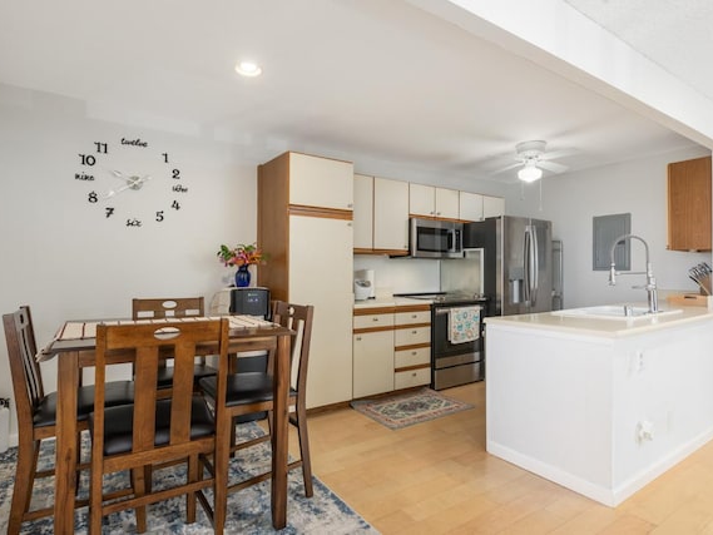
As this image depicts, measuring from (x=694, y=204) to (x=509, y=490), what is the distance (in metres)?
3.18

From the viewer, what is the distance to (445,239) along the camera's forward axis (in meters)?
4.61

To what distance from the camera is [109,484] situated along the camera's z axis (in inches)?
87.2

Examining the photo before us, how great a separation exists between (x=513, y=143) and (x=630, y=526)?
3.13 meters

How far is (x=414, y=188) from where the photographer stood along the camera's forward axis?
4.38 m

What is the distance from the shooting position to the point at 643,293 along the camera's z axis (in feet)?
15.0

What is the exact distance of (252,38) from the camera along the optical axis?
216 centimetres

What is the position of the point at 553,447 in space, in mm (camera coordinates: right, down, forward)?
(1099, 1011, 2333)

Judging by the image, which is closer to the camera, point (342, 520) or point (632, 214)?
point (342, 520)

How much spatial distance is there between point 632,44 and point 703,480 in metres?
2.46

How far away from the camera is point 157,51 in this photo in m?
2.28

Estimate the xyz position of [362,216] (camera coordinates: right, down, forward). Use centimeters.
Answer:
(6, -50, 397)

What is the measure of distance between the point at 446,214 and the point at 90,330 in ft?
12.1

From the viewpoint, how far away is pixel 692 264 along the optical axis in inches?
162

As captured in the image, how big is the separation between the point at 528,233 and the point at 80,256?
4.27 meters

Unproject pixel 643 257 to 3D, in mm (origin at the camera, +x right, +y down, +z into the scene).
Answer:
(3029, -106, 4434)

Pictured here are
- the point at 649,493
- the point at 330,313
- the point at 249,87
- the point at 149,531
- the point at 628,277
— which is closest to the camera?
the point at 149,531

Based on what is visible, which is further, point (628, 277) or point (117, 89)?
point (628, 277)

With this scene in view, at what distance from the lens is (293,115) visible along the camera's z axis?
322cm

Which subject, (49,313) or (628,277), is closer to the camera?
(49,313)

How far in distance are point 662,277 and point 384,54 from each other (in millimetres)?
3871

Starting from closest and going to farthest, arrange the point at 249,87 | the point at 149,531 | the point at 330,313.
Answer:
the point at 149,531
the point at 249,87
the point at 330,313

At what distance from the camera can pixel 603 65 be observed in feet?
6.91
